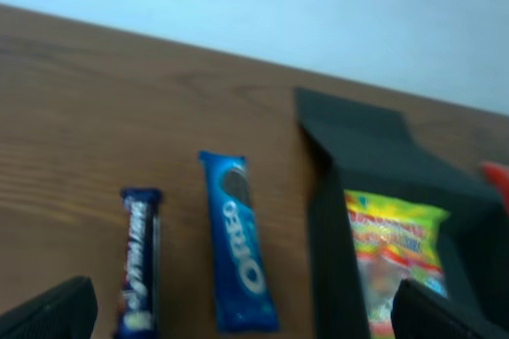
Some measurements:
Operator question: how far should I jog the arm left/right and up/down to center on the blue snack bar located at (244, 307)? In centimetres, please. A rough figure will do.
Answer:
Right 0cm / down 13cm.
Distance the end effector must still advance to come level with the blue snack bar located at (244, 307)? In centimetres, please. A rough figure will do.
Answer:
12cm.
